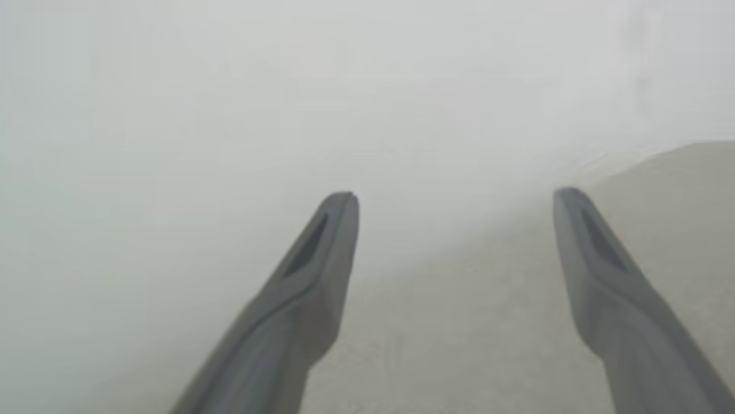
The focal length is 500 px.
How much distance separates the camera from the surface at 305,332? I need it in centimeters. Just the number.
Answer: 8.3
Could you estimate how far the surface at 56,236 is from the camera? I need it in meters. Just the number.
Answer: 0.474
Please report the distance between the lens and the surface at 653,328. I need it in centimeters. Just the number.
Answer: 6.8
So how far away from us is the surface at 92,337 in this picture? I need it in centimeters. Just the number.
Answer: 51.8
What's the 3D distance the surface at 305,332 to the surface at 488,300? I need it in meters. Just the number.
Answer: 0.301
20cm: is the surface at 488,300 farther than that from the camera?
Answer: yes
